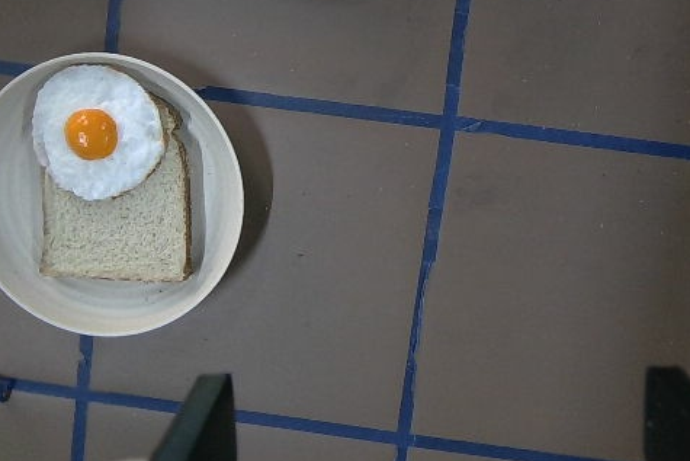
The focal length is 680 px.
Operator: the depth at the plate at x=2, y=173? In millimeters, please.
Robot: 485 mm
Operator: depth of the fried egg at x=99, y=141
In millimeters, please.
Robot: 459 mm
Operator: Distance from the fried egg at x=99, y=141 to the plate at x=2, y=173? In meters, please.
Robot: 0.088 m
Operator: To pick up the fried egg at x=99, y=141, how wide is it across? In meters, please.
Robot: 0.091 m
